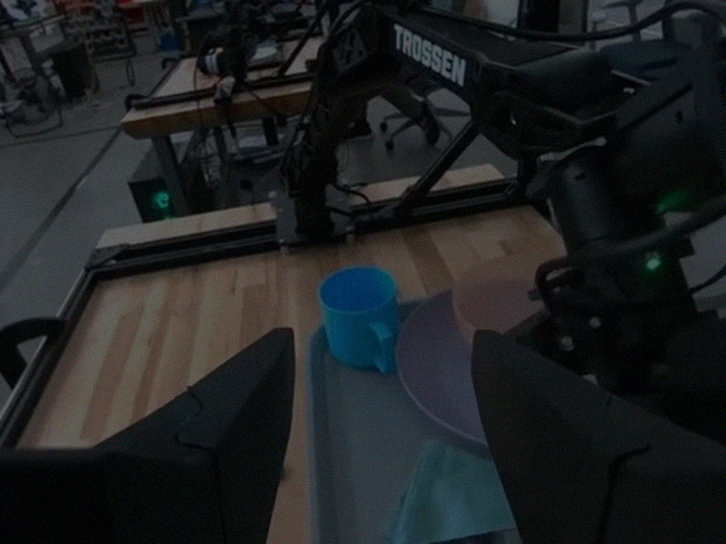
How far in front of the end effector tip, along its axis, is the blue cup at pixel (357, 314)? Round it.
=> Looks like 37 centimeters.
